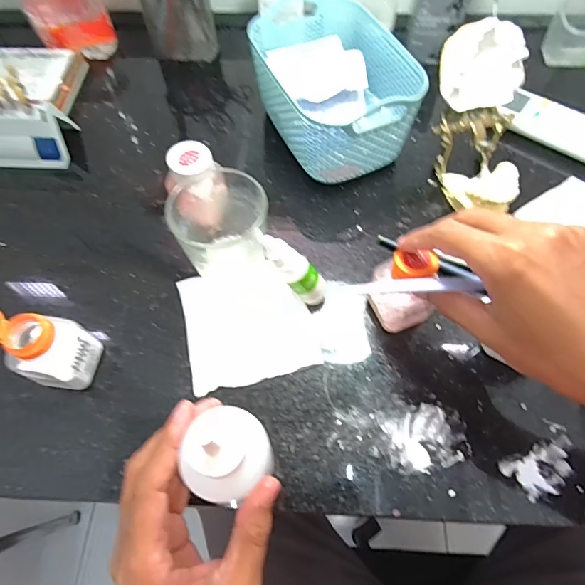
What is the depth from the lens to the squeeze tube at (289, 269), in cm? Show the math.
Edges: (265, 234), (323, 302)
Actual span across the line of sight ≈ 6.9 cm
Apparent span = √((323 - 265)² + (302 - 234)²) = 89 px
Focal length ≈ 420 px
Distance = focal length · actual span / apparent span = 420 · 6.9 / 89 = 32.6 cm
